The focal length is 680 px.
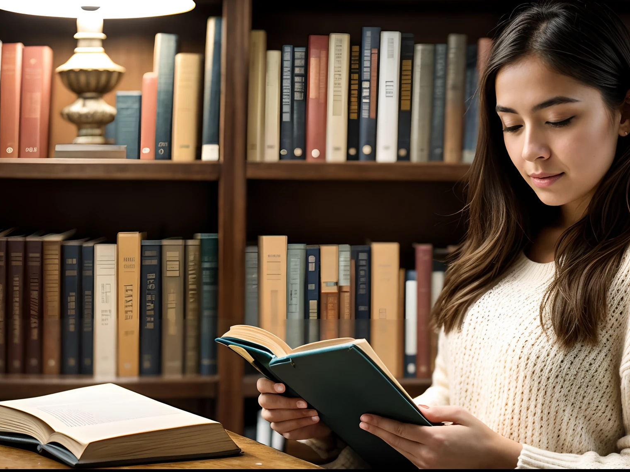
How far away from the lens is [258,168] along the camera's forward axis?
57.6 inches

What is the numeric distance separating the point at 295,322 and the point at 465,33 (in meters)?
0.83

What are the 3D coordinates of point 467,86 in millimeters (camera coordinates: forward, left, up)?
(1498, -341, 334)

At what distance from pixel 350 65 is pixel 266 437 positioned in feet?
2.81

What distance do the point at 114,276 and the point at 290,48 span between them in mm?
633

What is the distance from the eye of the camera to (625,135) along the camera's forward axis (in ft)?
3.14

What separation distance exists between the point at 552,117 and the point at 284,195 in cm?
89

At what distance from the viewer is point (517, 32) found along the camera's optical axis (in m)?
0.99

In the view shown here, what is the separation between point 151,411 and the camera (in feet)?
2.93

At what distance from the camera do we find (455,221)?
173 centimetres

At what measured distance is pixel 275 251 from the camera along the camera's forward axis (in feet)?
5.00

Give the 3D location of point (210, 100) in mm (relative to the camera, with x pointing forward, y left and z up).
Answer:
(1481, 224, 292)

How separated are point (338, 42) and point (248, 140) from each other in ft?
0.95

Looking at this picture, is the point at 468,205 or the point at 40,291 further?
the point at 40,291

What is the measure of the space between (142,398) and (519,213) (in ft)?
2.15

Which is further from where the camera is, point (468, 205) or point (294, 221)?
point (294, 221)

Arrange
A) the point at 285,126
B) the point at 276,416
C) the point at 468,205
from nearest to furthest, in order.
1. the point at 276,416
2. the point at 468,205
3. the point at 285,126

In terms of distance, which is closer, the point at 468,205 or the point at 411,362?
the point at 468,205

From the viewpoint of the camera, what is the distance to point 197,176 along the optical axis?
1.47 metres

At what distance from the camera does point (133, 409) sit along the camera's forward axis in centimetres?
90

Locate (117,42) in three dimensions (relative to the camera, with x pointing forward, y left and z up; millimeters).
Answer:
(1693, 482, 473)

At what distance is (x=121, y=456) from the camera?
80 cm

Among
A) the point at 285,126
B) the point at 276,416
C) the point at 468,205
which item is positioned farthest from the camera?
the point at 285,126
